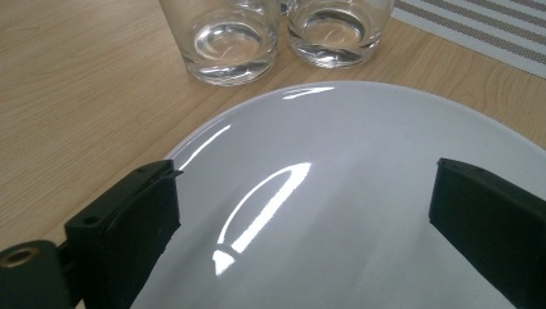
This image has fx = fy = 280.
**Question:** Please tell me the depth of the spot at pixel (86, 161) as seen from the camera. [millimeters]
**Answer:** 150 mm

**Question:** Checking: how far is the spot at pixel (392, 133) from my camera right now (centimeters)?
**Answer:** 14.3 cm

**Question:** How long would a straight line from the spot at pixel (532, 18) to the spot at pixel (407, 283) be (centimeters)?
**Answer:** 24.0 cm

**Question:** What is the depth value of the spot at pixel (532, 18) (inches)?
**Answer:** 8.6 in

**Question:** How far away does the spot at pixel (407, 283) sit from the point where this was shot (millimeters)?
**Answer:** 115 mm

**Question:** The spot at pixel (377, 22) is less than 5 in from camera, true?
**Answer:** No

